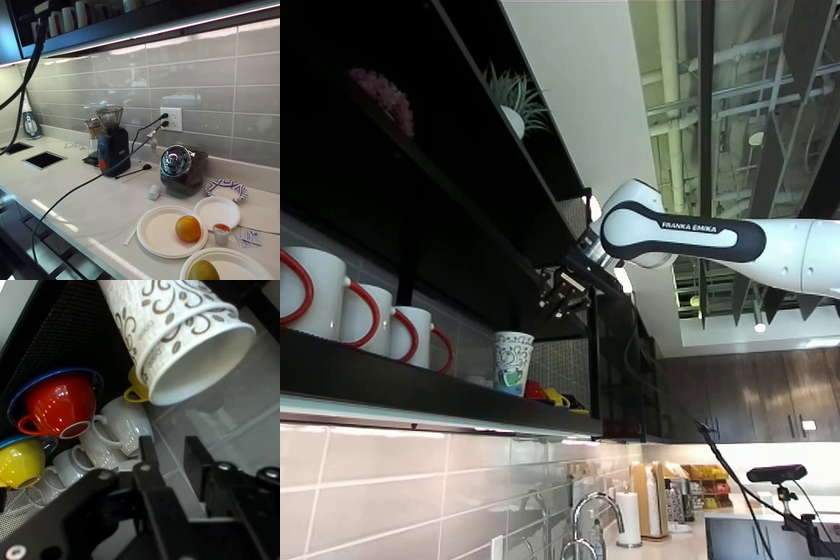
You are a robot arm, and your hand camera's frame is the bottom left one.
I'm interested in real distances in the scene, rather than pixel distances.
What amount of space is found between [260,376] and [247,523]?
418mm

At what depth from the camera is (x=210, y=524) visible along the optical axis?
0.315ft

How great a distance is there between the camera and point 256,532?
8.1 centimetres

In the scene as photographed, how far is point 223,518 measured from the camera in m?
0.103

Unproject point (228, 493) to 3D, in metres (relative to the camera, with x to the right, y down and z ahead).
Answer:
(0.031, 0.026, 0.103)

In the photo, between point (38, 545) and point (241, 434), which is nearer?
point (38, 545)

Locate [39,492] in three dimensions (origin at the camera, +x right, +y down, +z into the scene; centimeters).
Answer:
(-24.9, 18.1, 69.0)

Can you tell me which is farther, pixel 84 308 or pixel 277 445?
pixel 277 445

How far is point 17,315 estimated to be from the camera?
10.06 inches

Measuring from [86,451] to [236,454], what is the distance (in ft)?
0.950

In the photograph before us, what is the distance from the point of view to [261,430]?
0.475 meters

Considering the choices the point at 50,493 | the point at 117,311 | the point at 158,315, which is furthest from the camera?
the point at 50,493

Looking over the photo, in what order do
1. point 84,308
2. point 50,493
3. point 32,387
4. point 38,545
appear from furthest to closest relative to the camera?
point 50,493 > point 32,387 > point 84,308 > point 38,545

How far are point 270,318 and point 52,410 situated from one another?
0.338 meters

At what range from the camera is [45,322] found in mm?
271

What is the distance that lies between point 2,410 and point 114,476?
0.301 meters

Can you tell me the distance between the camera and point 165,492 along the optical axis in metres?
0.102

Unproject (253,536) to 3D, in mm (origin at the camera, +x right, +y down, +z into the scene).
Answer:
(31, 32, 81)

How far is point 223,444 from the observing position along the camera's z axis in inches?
20.23

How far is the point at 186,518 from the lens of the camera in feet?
0.296

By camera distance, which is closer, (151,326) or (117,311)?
(151,326)

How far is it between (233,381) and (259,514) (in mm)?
424

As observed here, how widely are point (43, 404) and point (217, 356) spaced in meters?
0.215
